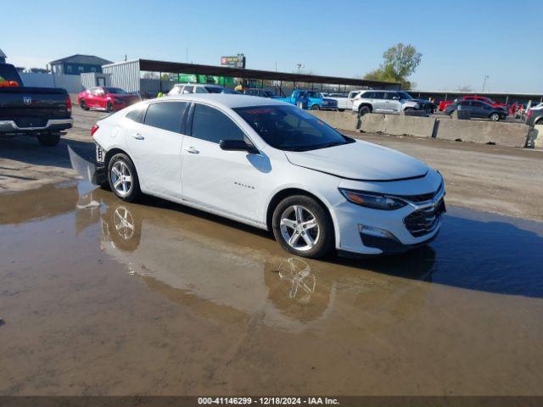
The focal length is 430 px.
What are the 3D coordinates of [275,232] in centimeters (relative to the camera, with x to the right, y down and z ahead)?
(4, 32, 464)

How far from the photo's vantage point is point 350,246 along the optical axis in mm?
4137

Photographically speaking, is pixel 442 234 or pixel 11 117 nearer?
pixel 442 234

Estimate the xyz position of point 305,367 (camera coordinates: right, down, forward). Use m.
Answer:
(0.22, 1.08, 2.82)

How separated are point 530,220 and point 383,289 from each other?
3609 mm

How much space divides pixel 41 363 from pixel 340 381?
193 centimetres

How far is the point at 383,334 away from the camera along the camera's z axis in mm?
3238

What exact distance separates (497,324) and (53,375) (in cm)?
326

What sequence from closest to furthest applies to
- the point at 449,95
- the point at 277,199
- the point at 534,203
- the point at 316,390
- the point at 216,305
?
the point at 316,390 < the point at 216,305 < the point at 277,199 < the point at 534,203 < the point at 449,95

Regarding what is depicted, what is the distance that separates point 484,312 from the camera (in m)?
3.59

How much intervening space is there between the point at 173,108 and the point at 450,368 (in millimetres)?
4447

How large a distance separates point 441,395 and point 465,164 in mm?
9432

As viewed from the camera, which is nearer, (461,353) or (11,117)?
(461,353)

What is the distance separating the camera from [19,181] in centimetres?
753

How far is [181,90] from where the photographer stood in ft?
76.9

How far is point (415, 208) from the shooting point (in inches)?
163

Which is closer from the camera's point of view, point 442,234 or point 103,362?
point 103,362

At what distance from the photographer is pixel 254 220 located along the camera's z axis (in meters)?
4.79

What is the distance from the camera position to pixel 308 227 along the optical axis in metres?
4.38

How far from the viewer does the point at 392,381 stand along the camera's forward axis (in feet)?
8.91

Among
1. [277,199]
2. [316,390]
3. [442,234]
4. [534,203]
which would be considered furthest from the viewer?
[534,203]

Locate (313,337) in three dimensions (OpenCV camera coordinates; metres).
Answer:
(0.31, 0.99, 3.17)

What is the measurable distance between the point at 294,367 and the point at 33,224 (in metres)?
4.19
